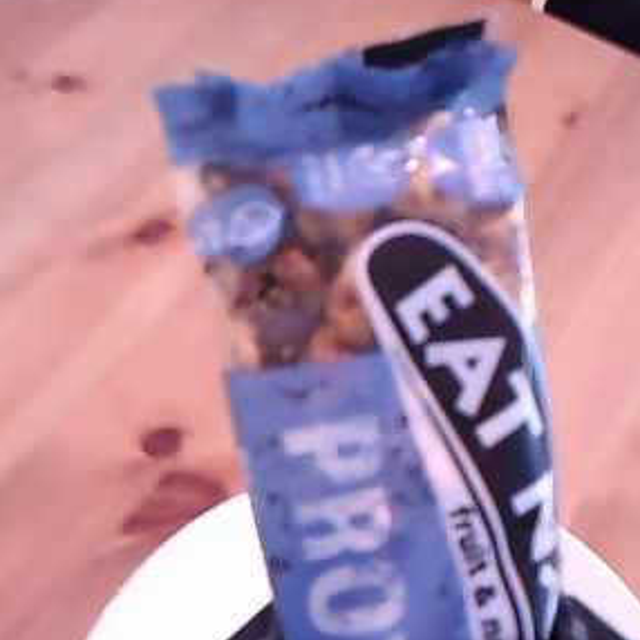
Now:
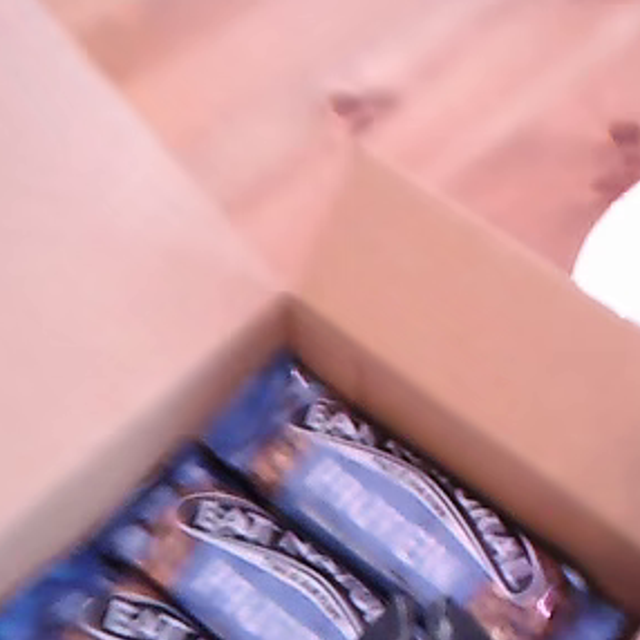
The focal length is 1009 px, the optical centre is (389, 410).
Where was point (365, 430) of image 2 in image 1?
out of view
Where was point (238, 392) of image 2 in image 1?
out of view
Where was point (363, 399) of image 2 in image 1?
out of view
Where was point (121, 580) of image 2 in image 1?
out of view
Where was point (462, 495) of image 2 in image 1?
out of view
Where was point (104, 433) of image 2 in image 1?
out of view
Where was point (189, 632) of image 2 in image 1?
out of view
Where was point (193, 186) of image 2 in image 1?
out of view
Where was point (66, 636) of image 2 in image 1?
out of view
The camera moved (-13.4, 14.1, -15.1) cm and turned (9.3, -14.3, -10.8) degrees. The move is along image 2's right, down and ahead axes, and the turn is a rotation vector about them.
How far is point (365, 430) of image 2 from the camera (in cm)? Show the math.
Match in image 1: out of view, so can't triangulate
Depth by eye ≈ 33.1 cm
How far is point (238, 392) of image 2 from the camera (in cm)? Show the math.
Match in image 1: out of view, so can't triangulate
Depth by eye ≈ 33.4 cm
